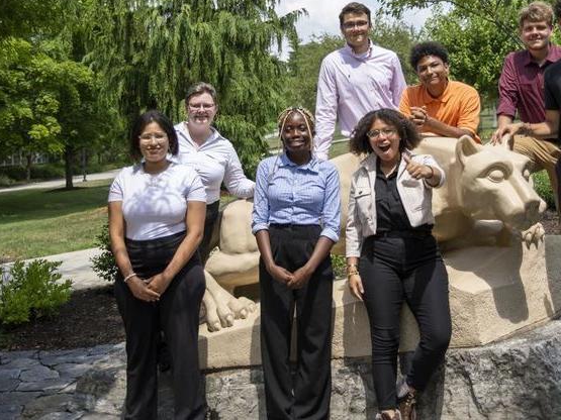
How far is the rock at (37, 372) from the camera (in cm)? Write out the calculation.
Endpoints: (19, 377), (58, 372)
Physical span ≈ 35.9 cm
Span in the image = √((58 − 19)² + (377 − 372)²) = 39 px
Focal length ≈ 670 px
Distance from the camera = focal length × physical span / span in the image = 670 × 35.9 / 39 = 616.7 cm
